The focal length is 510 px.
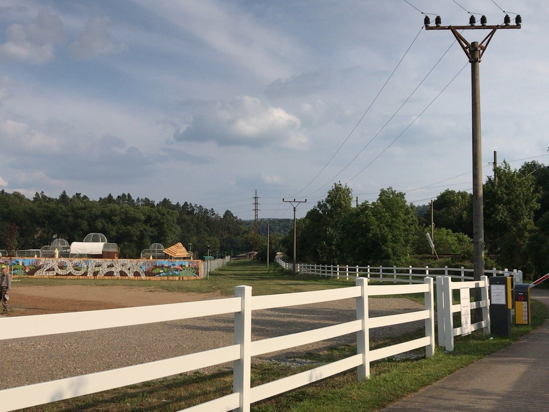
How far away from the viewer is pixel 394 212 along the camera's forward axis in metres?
51.5

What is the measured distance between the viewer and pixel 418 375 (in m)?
7.12

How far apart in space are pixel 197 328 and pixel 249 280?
31.6 meters

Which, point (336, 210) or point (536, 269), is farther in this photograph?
point (336, 210)

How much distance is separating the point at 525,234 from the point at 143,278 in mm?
34541

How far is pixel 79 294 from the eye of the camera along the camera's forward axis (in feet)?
97.3

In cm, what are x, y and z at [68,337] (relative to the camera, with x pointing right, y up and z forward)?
(-518, -330, 1280)

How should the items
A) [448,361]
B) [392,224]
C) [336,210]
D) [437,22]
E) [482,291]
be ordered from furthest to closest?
1. [336,210]
2. [392,224]
3. [437,22]
4. [482,291]
5. [448,361]

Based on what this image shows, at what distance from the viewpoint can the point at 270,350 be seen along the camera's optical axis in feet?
16.9

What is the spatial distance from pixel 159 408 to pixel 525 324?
10.00m

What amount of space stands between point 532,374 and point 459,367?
3.36 ft

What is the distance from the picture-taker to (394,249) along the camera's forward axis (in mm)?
48275

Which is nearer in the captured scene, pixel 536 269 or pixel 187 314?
pixel 187 314

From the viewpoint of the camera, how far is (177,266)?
51.3 m

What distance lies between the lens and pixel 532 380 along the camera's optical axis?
683cm

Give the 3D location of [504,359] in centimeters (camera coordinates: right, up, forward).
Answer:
(378, -253, 837)

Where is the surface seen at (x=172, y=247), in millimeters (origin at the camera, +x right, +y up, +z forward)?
(-13074, -5332, 65256)

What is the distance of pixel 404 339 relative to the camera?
11631mm

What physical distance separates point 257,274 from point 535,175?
37.5 meters

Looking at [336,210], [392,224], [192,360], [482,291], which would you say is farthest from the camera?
[336,210]

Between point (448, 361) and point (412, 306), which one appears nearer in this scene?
point (448, 361)

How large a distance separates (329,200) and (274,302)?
6743cm

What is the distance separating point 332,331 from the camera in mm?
6101
